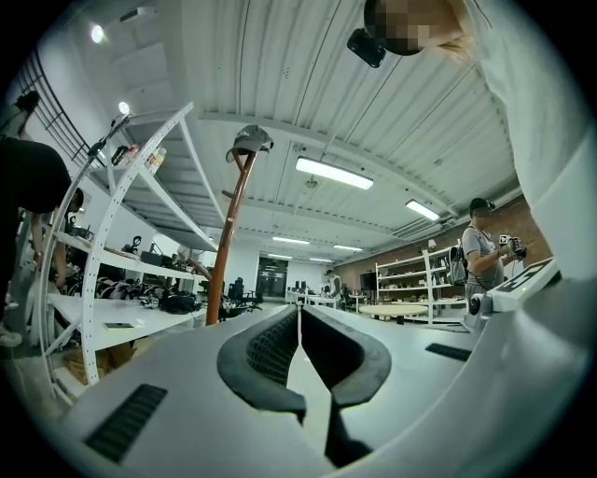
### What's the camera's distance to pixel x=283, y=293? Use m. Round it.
4.67m, roughly.

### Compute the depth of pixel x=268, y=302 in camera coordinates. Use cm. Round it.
Looks like 449cm.

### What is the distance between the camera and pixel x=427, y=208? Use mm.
Maybe 2292mm.

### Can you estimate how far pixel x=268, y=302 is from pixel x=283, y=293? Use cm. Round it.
roughly 58cm

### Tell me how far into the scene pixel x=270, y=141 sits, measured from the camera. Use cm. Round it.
Maybe 61cm.

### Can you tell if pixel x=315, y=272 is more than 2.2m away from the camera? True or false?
True.

